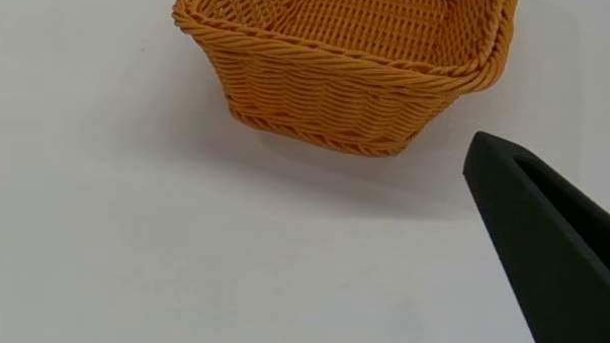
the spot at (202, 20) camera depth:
0.389 metres.
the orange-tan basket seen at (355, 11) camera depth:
0.577 metres.
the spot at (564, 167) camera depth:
0.469 metres.
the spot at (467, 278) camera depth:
0.387 metres.
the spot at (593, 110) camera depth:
0.521 metres.
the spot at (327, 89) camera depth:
0.402 metres.
